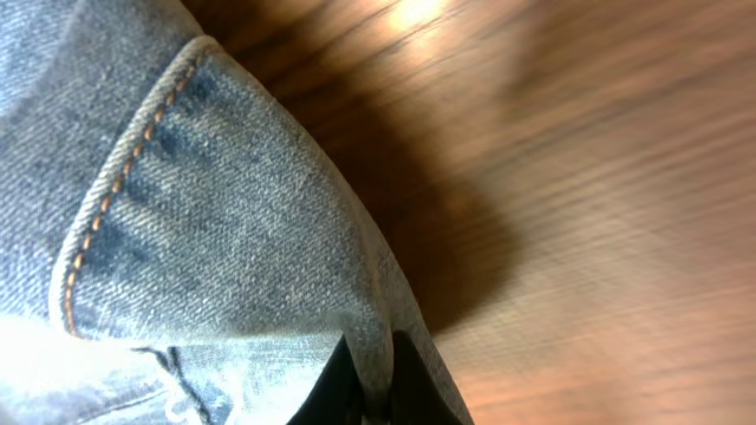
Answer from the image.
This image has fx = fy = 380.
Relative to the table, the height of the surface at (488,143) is 0 centimetres.
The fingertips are 5 centimetres off the table.
